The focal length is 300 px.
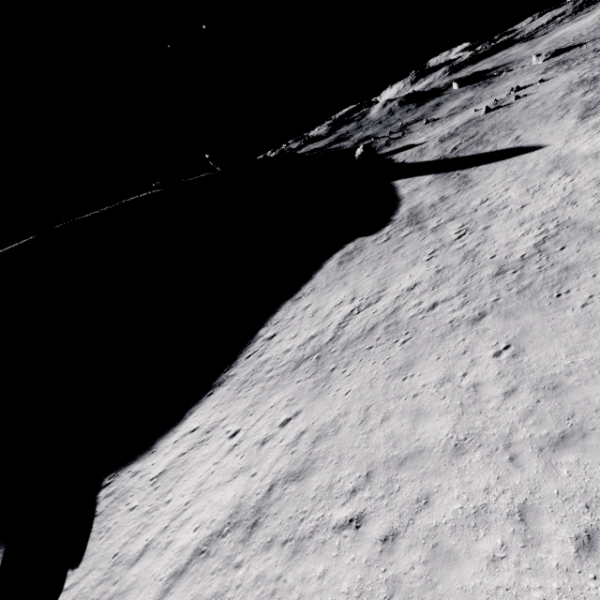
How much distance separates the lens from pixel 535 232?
57.0 feet

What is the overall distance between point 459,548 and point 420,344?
807 cm

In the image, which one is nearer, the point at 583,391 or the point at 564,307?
the point at 583,391

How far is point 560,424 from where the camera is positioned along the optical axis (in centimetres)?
812

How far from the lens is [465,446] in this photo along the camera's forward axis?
8953 mm

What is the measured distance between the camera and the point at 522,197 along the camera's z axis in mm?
22688

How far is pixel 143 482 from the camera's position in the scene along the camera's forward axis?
16625 millimetres

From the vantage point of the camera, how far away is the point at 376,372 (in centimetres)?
1388

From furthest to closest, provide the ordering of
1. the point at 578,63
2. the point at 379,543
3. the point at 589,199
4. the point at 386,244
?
the point at 578,63, the point at 386,244, the point at 589,199, the point at 379,543

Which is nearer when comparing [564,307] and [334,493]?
[334,493]

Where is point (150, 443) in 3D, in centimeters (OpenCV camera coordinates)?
(-977, 941, 1961)

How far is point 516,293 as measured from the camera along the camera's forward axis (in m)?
13.5

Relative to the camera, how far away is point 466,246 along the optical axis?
66.0 ft

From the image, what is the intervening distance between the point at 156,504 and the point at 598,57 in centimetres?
8116

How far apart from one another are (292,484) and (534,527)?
7404 mm

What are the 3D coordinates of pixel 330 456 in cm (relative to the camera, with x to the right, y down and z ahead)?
(115, 589, 1133)

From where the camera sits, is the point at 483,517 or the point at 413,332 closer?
the point at 483,517

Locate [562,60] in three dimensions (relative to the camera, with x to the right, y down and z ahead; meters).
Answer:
(62.56, -57.19, 71.62)

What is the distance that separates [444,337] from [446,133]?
2030 inches

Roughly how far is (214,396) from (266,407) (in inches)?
238

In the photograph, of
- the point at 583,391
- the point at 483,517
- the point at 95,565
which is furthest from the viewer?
the point at 95,565

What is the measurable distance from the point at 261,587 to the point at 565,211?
23.5 m

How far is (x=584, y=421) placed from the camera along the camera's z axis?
788cm
